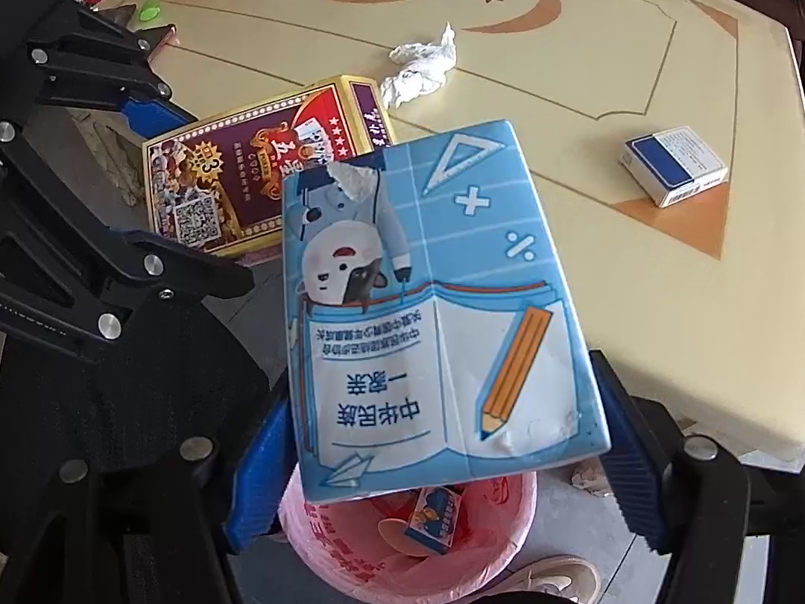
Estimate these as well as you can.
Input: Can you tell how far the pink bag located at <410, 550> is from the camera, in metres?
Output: 0.51 m
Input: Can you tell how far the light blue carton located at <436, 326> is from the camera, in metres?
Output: 0.09 m
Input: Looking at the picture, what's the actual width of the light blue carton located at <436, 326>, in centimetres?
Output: 6 cm
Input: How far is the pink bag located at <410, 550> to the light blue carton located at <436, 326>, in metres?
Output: 0.57 m
